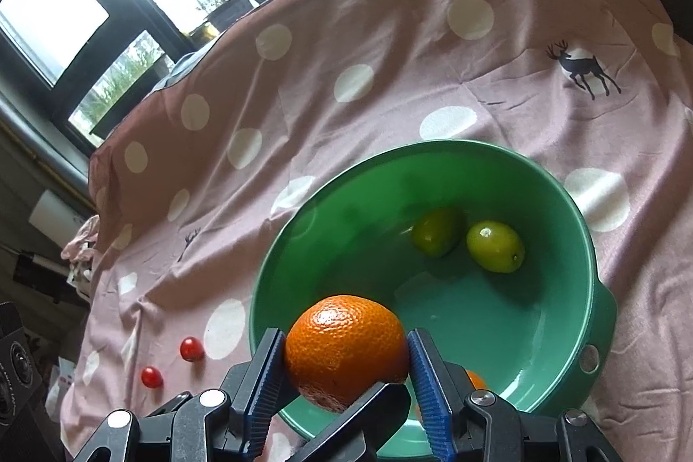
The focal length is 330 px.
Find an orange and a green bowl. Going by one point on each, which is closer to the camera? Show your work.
Orange: pixel (347, 344), depth ≈ 10.0 cm
Green bowl: pixel (533, 329), depth ≈ 18.5 cm
Compare the depths: 10.0 < 18.5
Answer: orange
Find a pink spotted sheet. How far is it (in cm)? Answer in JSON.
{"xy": [459, 27], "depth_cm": 35.4}
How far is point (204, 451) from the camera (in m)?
0.057
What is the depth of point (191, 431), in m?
0.062
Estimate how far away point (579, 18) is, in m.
0.255
